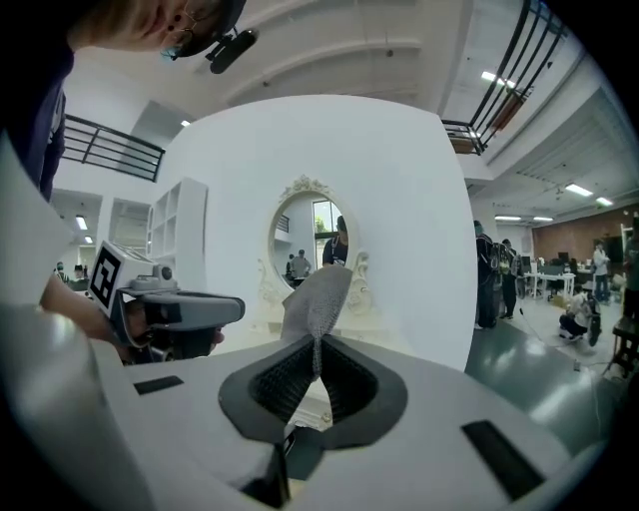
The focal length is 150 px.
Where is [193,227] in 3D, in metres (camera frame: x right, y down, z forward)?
(-1.040, -0.255, 1.027)

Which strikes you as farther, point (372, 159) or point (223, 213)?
point (223, 213)

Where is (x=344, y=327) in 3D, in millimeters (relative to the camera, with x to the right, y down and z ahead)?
(116, 308, 620)

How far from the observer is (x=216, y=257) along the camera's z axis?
1.05 m

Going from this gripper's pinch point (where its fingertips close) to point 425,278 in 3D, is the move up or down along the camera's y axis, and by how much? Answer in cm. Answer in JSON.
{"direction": "down", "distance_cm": 5.0}

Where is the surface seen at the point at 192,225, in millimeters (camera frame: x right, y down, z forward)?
(-1042, -270, 1016)

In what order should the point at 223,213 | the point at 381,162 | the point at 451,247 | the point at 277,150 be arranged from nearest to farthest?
the point at 451,247 < the point at 381,162 < the point at 277,150 < the point at 223,213

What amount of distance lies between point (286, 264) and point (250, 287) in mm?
305

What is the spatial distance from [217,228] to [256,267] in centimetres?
52.6

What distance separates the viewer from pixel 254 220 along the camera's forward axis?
3.024ft

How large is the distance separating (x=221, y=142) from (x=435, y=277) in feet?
6.65

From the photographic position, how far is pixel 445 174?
1.997 ft

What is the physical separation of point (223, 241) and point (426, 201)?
4.369 ft

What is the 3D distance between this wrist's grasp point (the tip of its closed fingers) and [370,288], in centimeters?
65.9

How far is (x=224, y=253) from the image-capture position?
101.7cm

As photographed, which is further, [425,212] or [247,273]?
[247,273]

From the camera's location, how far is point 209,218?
109.4 cm

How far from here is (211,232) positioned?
107.8cm

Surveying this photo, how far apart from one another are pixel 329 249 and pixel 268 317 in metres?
0.51

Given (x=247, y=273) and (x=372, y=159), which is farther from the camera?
(x=247, y=273)

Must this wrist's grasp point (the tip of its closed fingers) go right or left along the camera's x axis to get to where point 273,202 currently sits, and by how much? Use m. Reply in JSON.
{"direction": "left", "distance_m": 0.274}

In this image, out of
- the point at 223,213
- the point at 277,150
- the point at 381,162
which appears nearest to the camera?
the point at 381,162

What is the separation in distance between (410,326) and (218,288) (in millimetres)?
1311

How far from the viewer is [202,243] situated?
3.619 ft

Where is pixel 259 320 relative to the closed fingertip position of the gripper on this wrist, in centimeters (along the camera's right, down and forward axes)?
(-31.7, 29.2, 65.0)

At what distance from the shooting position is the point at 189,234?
0.99 metres

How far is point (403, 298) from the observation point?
658mm
